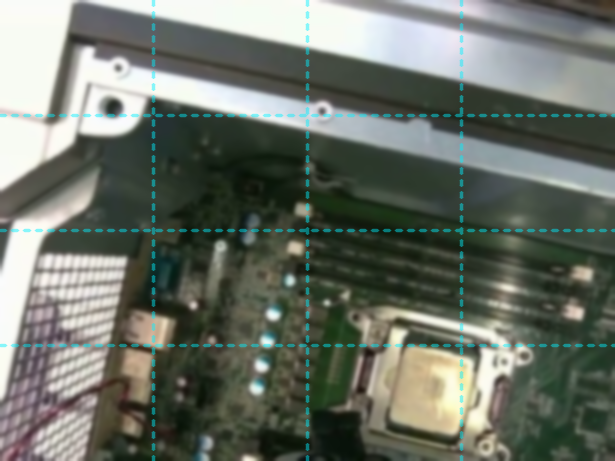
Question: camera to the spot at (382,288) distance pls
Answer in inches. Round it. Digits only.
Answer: 10

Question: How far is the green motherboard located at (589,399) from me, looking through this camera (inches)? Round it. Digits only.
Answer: 10

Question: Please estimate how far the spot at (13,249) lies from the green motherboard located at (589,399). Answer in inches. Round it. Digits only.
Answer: 11

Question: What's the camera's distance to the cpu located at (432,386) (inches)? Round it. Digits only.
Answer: 10

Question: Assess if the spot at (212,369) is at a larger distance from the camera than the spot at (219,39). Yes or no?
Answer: Yes.

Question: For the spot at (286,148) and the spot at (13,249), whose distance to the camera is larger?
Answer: spot at (286,148)

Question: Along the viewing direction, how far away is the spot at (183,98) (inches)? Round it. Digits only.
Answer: 4

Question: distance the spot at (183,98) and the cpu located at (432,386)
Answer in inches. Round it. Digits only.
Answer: 8

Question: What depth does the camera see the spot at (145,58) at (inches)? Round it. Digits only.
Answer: 4

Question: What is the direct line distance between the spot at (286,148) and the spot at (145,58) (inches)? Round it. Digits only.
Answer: 3

